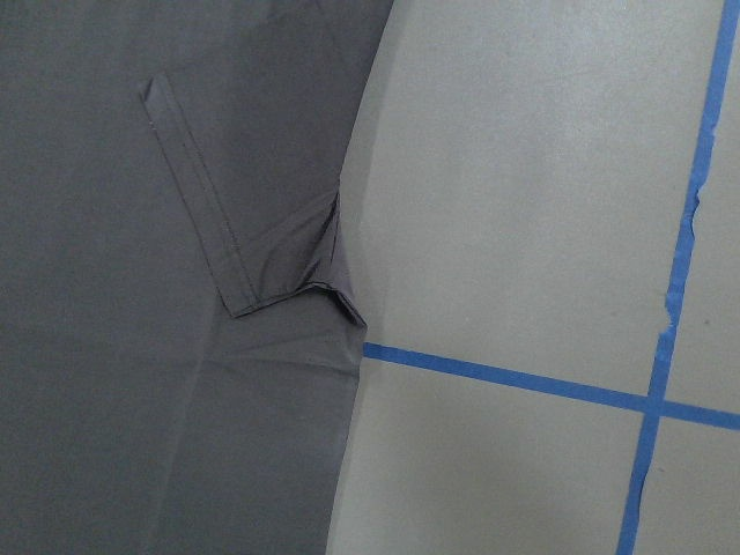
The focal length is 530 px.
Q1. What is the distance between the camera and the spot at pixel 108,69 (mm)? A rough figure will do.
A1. I'd estimate 374 mm.

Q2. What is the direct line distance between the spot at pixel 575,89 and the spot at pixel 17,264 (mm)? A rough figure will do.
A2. I get 399 mm.

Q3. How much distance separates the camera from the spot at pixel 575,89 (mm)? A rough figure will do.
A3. Roughly 339 mm from the viewpoint.

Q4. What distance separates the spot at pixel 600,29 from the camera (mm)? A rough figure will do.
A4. 337 mm, roughly.

